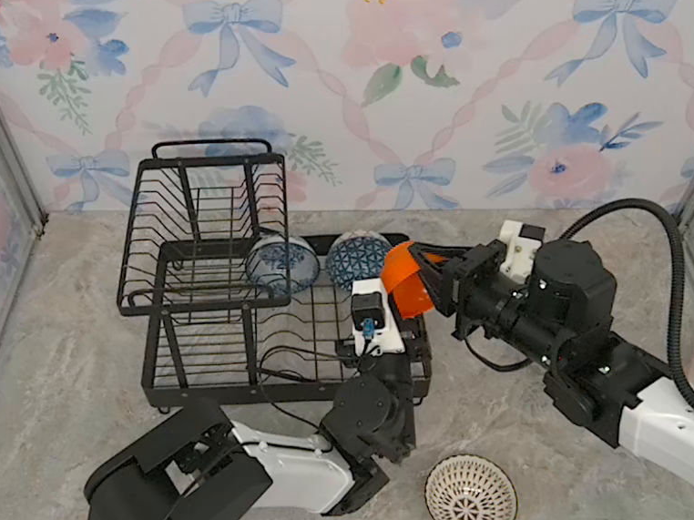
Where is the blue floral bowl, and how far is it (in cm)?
(280, 265), 111.4 cm
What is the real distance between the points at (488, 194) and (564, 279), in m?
0.690
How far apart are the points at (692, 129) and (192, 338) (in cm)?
87.9
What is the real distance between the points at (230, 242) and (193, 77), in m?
0.299
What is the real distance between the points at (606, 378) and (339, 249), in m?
0.576
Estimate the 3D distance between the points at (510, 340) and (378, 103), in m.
0.556
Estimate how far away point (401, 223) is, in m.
1.223
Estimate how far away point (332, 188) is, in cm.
121.7
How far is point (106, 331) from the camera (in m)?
1.070
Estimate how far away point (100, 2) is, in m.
0.954
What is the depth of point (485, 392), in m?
1.004
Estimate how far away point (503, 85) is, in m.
1.056
